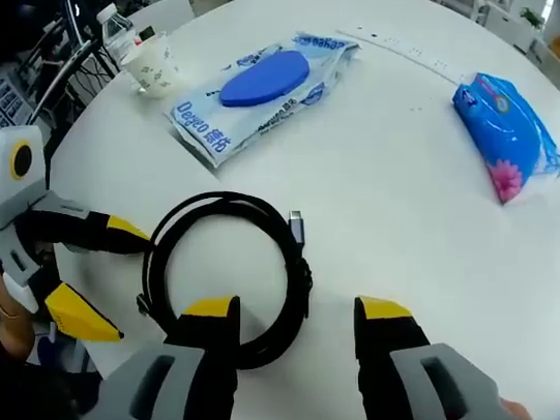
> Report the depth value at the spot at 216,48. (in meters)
It's roughly 0.291 m from the lens.
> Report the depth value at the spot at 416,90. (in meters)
It's roughly 0.193 m from the lens.
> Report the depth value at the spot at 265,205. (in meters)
It's roughly 0.161 m from the lens.
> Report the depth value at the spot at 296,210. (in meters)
It's roughly 0.168 m from the lens.
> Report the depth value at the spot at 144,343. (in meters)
It's roughly 0.148 m from the lens.
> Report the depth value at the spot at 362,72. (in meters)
It's roughly 0.212 m from the lens.
